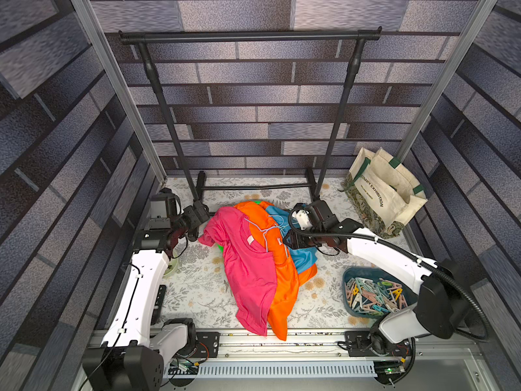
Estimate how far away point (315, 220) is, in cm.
67.7
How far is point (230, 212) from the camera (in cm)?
96.0
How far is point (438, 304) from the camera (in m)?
0.420
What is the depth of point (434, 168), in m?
0.942
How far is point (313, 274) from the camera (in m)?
0.834
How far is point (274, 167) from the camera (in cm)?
124.0
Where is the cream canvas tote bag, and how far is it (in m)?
(381, 193), 0.926 m
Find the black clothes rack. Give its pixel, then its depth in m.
(312, 187), 1.151 m
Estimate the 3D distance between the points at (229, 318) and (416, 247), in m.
0.846
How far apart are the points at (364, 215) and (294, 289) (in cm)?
50.6
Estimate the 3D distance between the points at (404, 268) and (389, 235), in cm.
58.2
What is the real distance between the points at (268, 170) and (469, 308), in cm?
95.4
